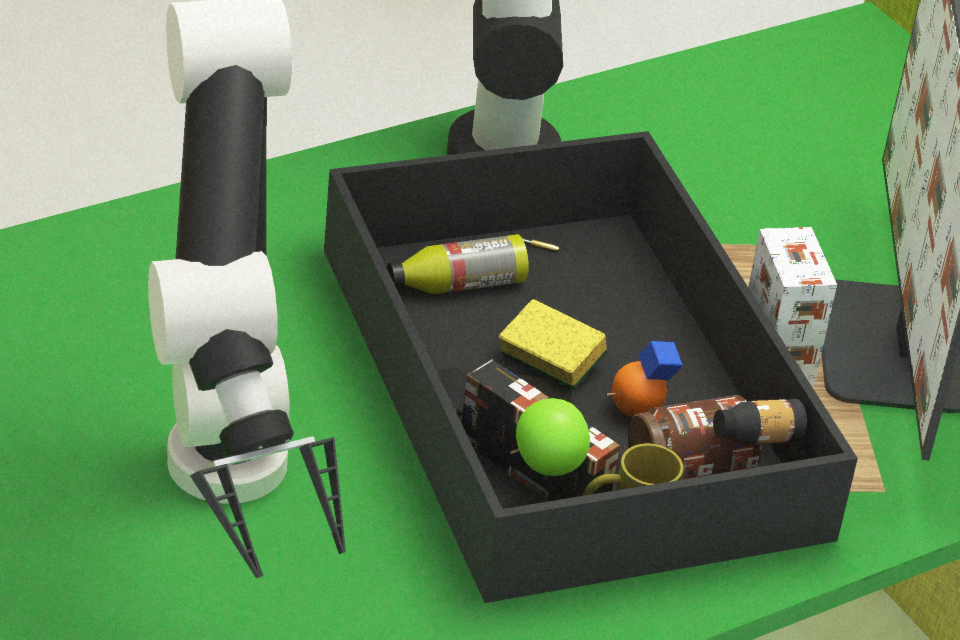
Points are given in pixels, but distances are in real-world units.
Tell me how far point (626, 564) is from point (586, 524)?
0.087 m

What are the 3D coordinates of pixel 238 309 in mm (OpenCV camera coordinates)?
(-225, -10, 2438)

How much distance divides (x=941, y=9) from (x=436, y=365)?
0.695 meters

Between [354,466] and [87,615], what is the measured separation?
1.172ft

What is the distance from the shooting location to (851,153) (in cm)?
336.6

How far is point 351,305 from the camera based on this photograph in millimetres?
3017

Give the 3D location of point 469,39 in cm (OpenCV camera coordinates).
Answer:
(-2.1, -55.0, 512.0)

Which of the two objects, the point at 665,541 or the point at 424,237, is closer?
the point at 665,541

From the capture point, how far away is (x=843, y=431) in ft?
9.630

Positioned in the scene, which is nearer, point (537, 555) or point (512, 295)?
point (537, 555)

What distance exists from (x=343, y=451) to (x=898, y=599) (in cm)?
143.3

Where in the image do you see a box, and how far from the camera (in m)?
[794,291], 2.869 m

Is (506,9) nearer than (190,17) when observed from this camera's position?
No

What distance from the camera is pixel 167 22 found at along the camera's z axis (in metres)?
2.562

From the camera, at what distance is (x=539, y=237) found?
3160 millimetres

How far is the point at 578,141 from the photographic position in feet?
10.235

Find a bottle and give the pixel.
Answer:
(762, 421)

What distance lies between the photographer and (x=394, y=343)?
2.865 m

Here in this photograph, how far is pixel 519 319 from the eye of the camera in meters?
2.966
